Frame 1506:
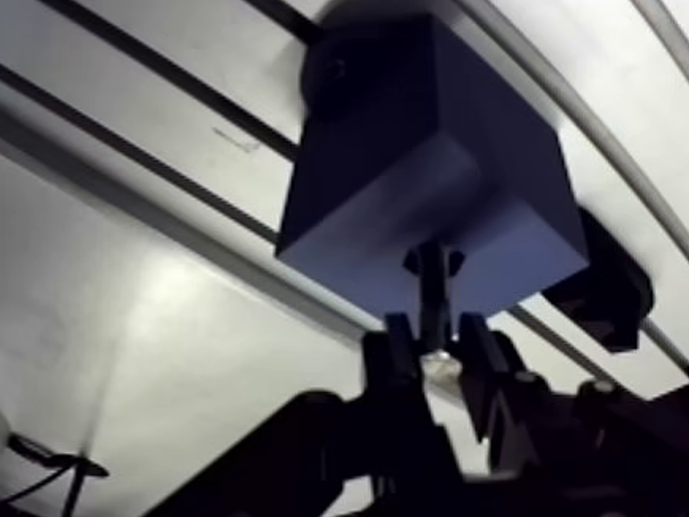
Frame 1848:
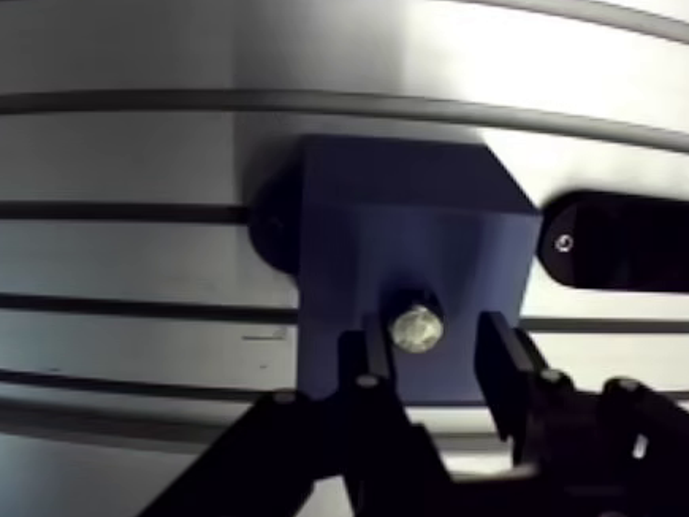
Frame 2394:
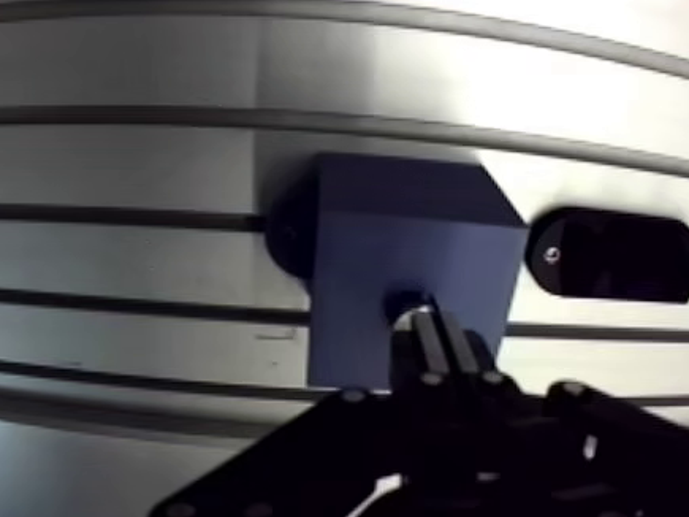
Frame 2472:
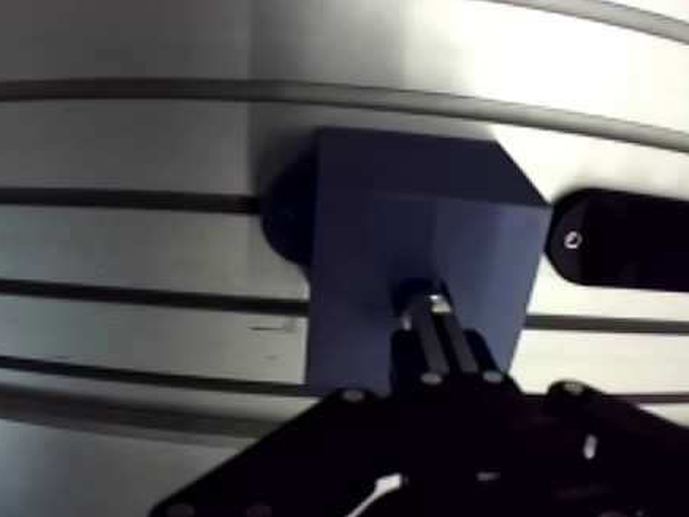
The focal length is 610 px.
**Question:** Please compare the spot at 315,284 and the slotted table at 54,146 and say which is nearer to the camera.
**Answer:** the spot at 315,284

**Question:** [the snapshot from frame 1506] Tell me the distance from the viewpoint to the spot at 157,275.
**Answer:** approximately 31.0 cm

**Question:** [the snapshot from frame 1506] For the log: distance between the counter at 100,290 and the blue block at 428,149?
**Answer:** approximately 23.5 cm

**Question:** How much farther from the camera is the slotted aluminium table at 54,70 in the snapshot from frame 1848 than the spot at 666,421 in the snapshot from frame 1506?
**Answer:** 10.3 cm

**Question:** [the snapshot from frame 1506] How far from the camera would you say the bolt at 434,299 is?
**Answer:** approximately 18.1 cm

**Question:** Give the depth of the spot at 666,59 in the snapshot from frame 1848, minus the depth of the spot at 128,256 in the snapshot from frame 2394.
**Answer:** -6.0 cm

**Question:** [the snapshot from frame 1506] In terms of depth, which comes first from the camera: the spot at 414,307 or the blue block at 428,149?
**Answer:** the blue block at 428,149

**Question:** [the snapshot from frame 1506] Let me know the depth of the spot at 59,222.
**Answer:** approximately 28.2 cm

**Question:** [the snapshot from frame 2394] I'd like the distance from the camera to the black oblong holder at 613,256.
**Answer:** approximately 25.9 cm

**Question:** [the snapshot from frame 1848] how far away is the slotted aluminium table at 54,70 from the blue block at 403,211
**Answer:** approximately 15.4 cm

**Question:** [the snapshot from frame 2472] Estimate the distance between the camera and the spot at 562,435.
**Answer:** approximately 10.8 cm

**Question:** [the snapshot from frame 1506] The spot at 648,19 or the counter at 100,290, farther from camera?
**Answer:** the counter at 100,290

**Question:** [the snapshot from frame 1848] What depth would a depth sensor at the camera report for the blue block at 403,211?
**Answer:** approximately 18.0 cm

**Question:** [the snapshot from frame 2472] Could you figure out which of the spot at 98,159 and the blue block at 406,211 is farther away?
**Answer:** the spot at 98,159

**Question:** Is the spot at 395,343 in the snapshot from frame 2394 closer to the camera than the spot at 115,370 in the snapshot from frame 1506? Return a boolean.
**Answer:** true

